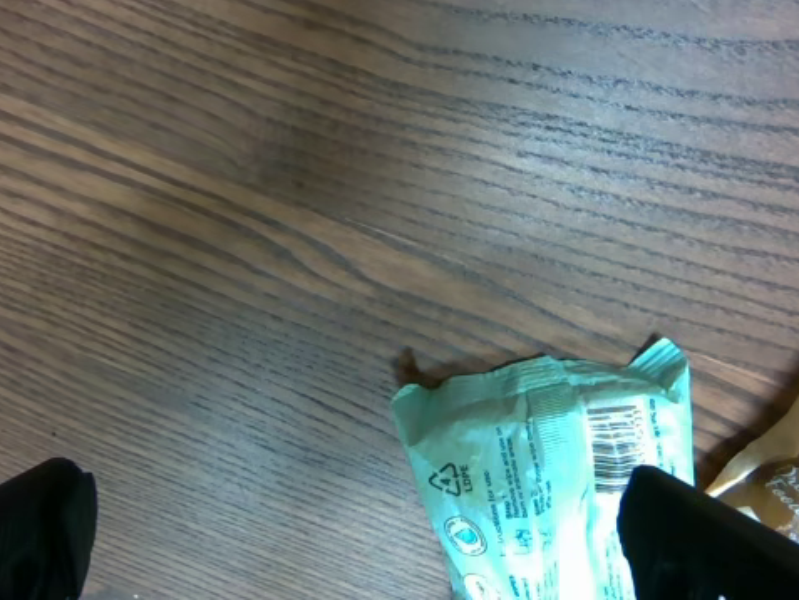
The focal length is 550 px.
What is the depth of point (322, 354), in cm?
16.9
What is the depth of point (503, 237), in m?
0.152
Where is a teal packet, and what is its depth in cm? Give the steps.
Position in the image: (530, 438)
Endpoints: (423, 502), (693, 462)
Apparent size = √((693 - 423)² + (502 - 462)²) = 273 px
True size ≈ 7.4 cm
Distance = focal length · true size / apparent size = 550 · 7.4 / 273 = 14.9 cm
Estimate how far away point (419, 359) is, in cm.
16.5
